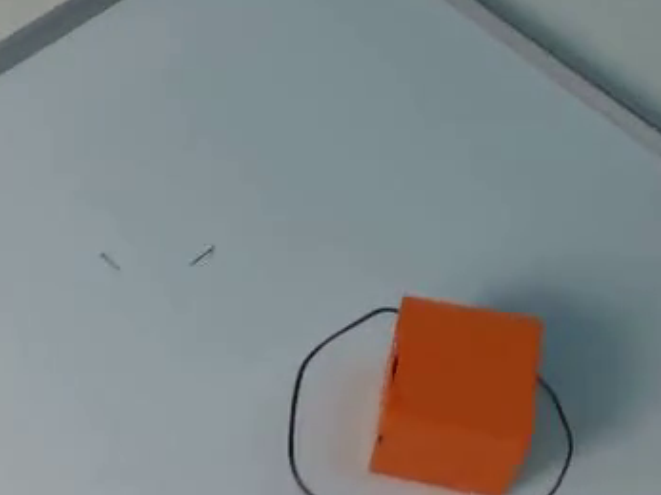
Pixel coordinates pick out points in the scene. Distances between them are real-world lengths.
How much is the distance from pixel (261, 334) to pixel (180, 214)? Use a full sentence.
The direct distance between pixel (261, 334) and pixel (180, 214) works out to 71 mm.
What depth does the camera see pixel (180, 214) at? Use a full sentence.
The estimated depth of pixel (180, 214) from the camera is 507 mm.
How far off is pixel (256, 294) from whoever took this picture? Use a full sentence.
The distance between the lens and pixel (256, 294) is 485 mm.
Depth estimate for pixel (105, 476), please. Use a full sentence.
Pixel (105, 476) lies at roughly 435 mm from the camera.
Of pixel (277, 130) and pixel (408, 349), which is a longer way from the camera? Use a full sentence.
Between pixel (277, 130) and pixel (408, 349), the object deeper in the scene is pixel (277, 130).
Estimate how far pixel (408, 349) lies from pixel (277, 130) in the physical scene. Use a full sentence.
The actual distance between pixel (277, 130) and pixel (408, 349) is close to 162 mm.
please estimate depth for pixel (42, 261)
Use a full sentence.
Pixel (42, 261) has a depth from the camera of 489 mm.
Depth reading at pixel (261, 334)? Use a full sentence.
Along the camera's viewing axis, pixel (261, 334) is 474 mm out.
